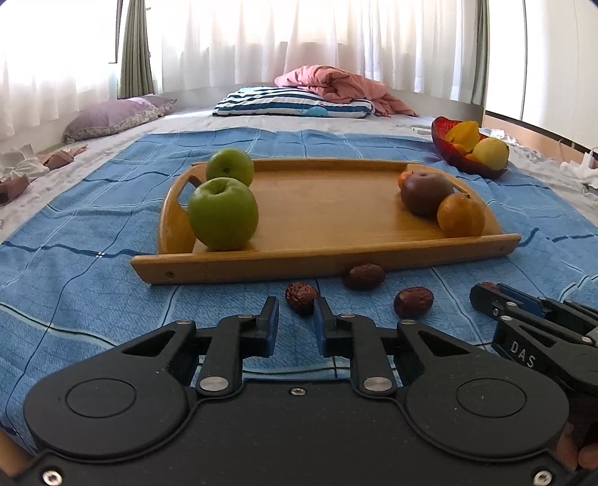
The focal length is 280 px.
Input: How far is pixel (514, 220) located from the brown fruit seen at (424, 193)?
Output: 17.5 cm
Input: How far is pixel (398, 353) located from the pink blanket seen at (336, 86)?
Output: 121.4 cm
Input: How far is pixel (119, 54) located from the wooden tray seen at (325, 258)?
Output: 179.7 cm
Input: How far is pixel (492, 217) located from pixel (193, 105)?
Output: 175.7 cm
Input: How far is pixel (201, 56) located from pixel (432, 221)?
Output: 172.8 cm
